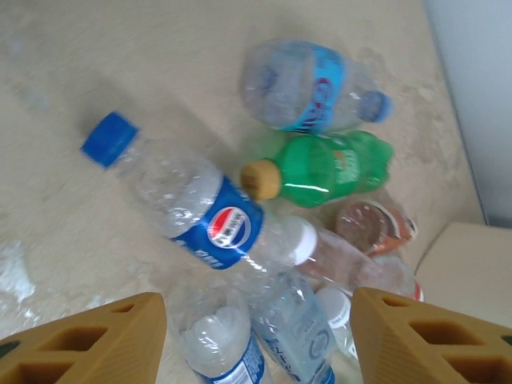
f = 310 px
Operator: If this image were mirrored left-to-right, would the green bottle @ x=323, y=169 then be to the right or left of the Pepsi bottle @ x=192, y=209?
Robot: Left
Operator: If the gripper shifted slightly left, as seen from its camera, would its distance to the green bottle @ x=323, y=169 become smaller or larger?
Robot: Larger
